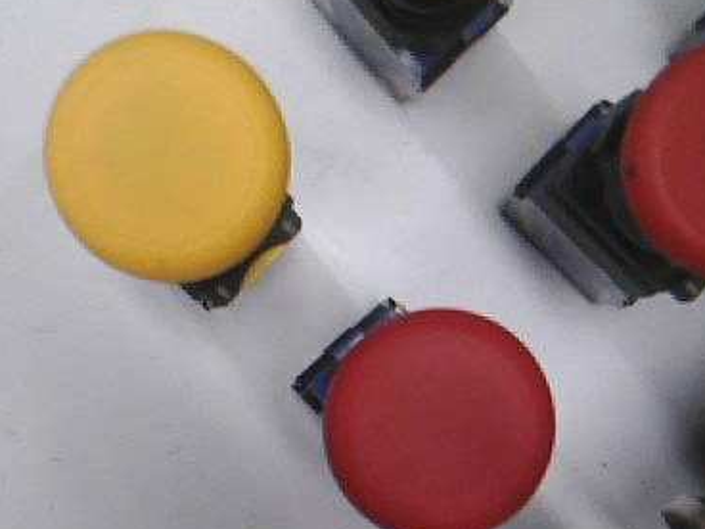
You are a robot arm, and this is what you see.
From the camera's viewpoint, would 'go right of the red button seen at (437, 409)' be a good hint for finding the yellow button seen at (169, 146)?
Answer: no
If the yellow button seen at (169, 146) were moved slightly leftward in the frame, would it get farther from the red button seen at (437, 409) in the image?
Answer: yes
